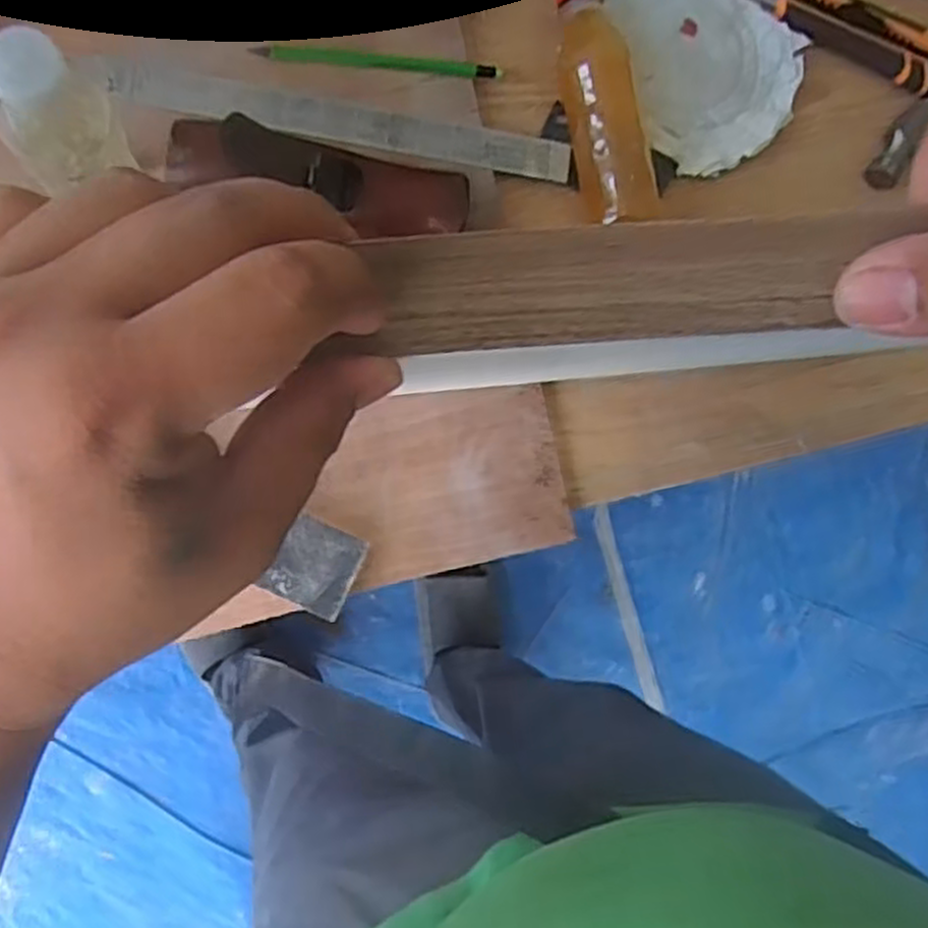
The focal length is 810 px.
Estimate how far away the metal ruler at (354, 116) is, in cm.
54.8
